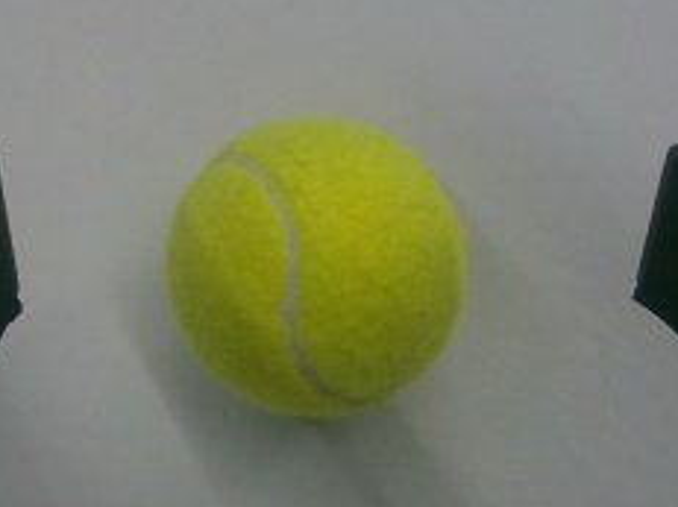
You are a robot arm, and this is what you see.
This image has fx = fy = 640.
**Question:** teleop here, will the tennis ball fit between the pads at 10 cm open? Return a boolean.
**Answer:** true

**Question:** What depth does the camera see the tennis ball at? No need to be exact. Answer in a sentence.
**Answer:** From the lens, the tennis ball is about 11 cm away.

